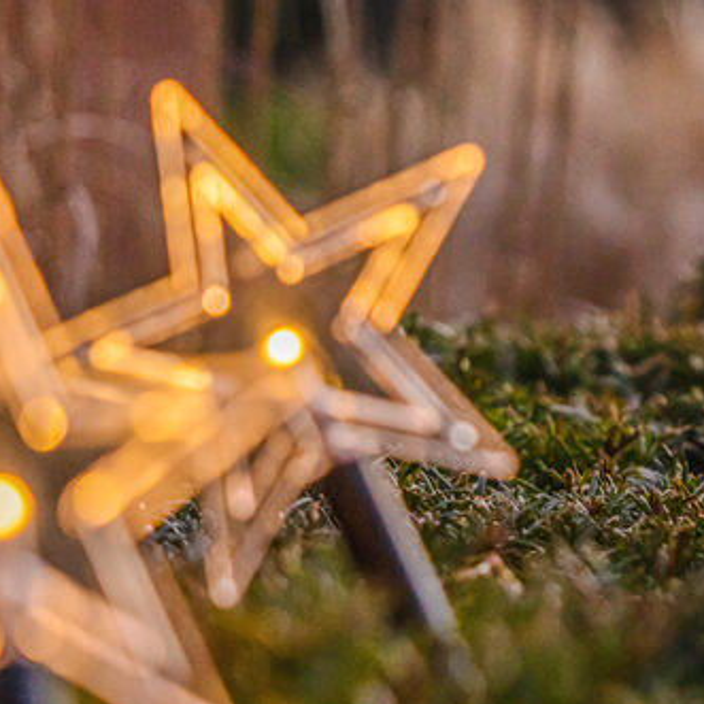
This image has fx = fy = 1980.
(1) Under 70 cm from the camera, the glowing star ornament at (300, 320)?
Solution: yes
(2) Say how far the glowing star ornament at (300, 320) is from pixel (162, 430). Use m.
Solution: Estimated: 0.053 m.
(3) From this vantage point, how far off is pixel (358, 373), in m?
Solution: It's roughly 0.535 m from the lens.
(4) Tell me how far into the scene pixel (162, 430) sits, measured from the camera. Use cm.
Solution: I'd say 50.3 cm.
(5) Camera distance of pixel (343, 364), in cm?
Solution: Around 53.5 cm.
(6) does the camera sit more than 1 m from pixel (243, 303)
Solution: no
